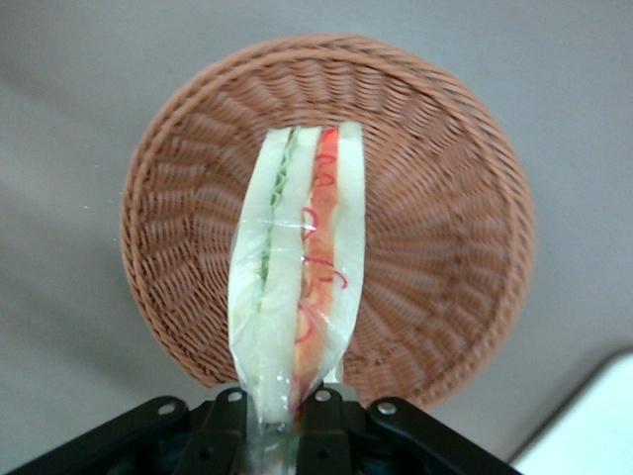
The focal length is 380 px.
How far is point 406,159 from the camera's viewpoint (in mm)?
285

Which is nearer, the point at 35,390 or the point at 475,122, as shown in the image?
the point at 475,122

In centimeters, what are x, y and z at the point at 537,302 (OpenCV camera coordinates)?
(18.5, 5.0, 32.3)

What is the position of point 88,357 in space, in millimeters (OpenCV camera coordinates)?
(-230, 115, 380)

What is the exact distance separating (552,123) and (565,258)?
10.9cm

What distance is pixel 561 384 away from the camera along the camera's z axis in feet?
1.125

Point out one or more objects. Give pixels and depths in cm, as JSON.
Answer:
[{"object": "basket", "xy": [435, 248], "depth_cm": 30.2}]

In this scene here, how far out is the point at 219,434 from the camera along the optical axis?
3.64 inches

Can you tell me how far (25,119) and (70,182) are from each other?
0.059m

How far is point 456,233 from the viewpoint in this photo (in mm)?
295

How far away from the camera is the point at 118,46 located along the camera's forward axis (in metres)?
0.292

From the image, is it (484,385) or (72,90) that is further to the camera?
(484,385)

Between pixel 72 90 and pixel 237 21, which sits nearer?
pixel 237 21

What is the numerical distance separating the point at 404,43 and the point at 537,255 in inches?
7.76

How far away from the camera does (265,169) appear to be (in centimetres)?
17.5

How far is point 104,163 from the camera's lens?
1.050 ft

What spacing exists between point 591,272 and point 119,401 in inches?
18.02

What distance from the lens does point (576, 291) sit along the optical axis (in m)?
0.317
